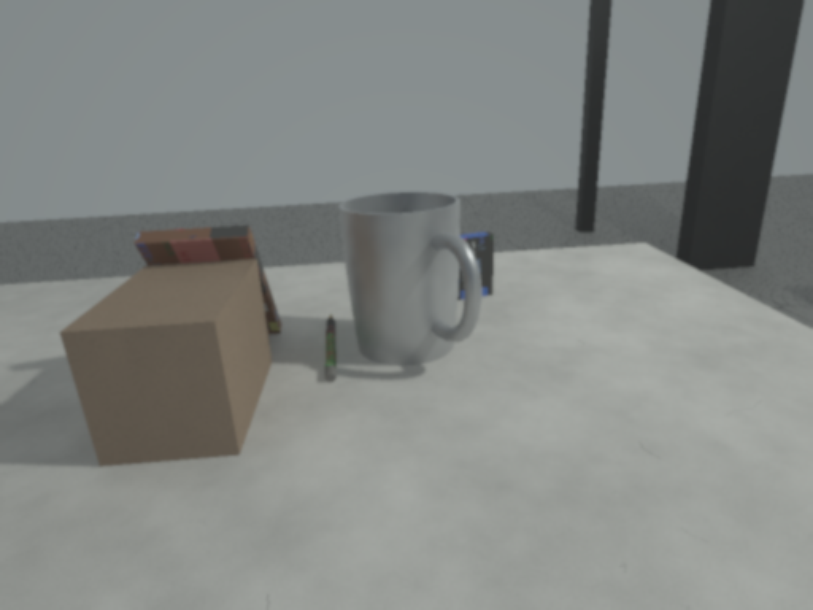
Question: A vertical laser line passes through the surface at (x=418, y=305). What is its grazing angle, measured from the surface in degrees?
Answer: 3°

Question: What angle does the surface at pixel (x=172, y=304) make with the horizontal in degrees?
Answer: 0°

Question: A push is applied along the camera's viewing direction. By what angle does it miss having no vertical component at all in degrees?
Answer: 21°

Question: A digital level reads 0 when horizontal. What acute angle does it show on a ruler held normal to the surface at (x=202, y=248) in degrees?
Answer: 32°

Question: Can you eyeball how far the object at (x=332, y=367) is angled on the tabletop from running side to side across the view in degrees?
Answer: 83°

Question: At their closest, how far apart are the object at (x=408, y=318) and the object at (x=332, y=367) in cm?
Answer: 1.5 centimeters

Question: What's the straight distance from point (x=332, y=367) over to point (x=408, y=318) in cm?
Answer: 5.6 centimeters

